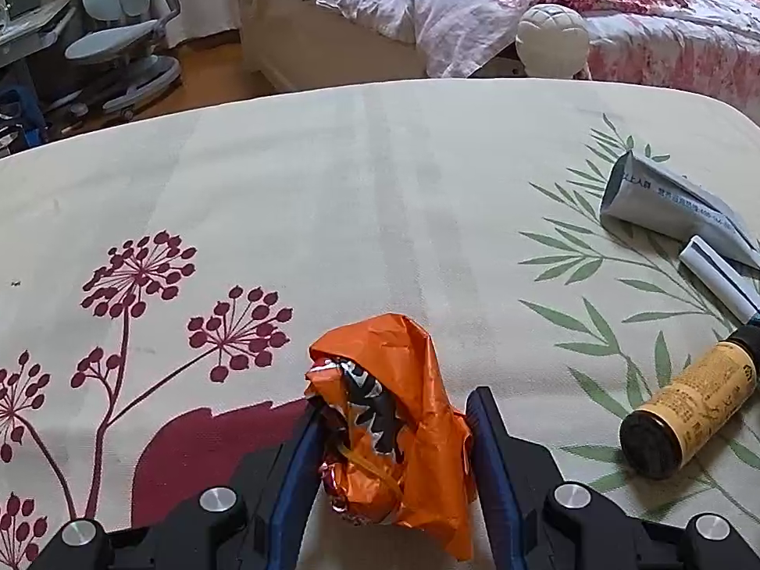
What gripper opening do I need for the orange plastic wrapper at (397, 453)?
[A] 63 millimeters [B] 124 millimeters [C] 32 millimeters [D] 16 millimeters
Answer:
[C]
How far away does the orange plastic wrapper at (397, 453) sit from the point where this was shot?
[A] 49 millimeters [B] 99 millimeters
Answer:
[B]
